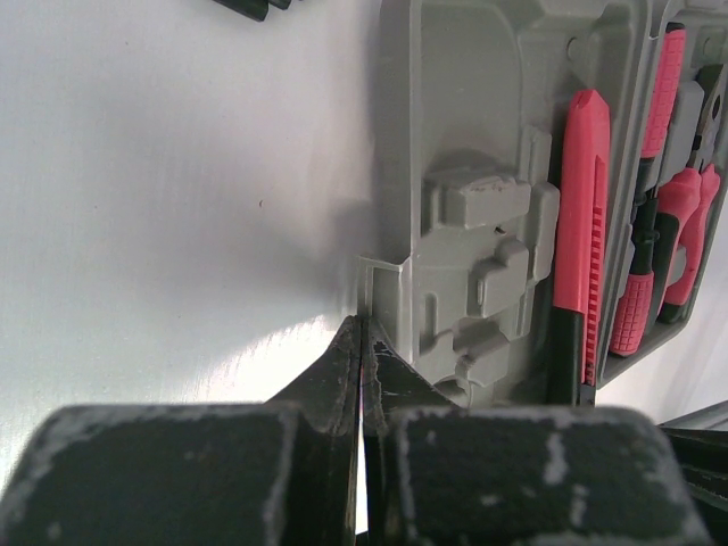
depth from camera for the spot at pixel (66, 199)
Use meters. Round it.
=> Roughly 0.10 m.
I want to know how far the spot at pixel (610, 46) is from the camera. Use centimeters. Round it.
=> I'd estimate 18 cm.
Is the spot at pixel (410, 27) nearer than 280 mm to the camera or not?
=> Yes.
